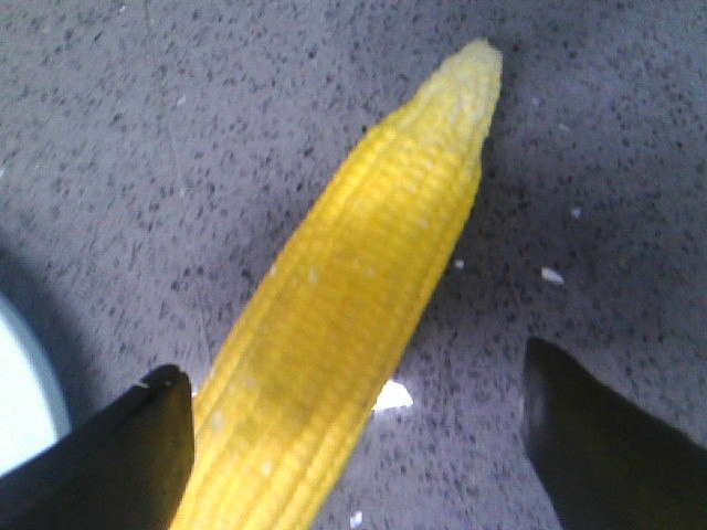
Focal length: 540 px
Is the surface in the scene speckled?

Yes, it is speckled

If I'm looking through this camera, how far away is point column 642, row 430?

roughly 8.2 centimetres

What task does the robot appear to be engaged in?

Picking up a corn cob

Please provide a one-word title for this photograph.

Corn

